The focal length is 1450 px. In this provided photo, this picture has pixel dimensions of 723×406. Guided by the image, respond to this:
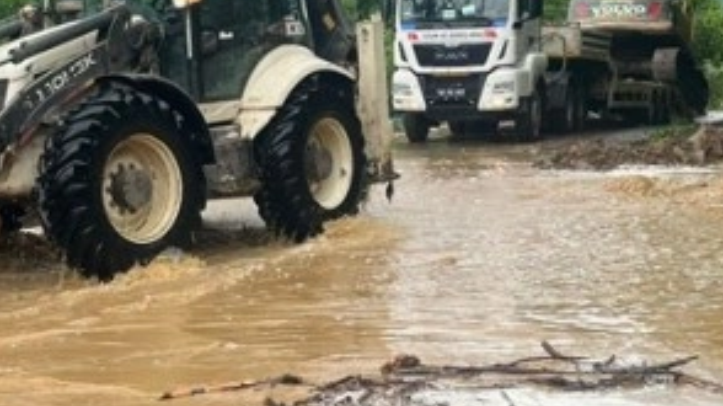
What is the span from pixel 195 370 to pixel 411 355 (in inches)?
42.3

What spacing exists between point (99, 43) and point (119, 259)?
163 cm

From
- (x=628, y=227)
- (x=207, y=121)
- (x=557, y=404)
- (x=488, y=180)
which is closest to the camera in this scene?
(x=557, y=404)

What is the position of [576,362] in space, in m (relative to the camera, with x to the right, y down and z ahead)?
(1.03, 0.77, 7.12)

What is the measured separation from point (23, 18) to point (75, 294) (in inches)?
102

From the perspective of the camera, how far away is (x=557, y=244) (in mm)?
11931

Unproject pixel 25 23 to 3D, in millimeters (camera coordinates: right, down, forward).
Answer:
(-2490, -1332, 10625)

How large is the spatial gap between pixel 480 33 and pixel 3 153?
15.3 meters

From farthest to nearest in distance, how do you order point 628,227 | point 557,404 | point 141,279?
point 628,227, point 141,279, point 557,404

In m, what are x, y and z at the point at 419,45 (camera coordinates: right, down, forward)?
(0.95, -2.61, 24.19)

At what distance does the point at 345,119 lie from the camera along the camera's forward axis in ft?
40.1

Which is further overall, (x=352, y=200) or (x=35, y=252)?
(x=352, y=200)

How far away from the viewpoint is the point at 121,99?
9.50 metres

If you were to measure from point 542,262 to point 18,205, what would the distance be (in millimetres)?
3894

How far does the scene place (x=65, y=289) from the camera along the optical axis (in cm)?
923

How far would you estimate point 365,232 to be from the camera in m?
12.2

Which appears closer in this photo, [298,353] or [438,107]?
[298,353]

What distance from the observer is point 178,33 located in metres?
10.8

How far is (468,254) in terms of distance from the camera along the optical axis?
11265 mm

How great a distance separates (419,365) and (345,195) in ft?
18.1

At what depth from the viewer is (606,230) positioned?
13014mm

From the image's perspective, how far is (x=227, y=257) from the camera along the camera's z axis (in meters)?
11.0

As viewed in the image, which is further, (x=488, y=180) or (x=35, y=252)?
(x=488, y=180)
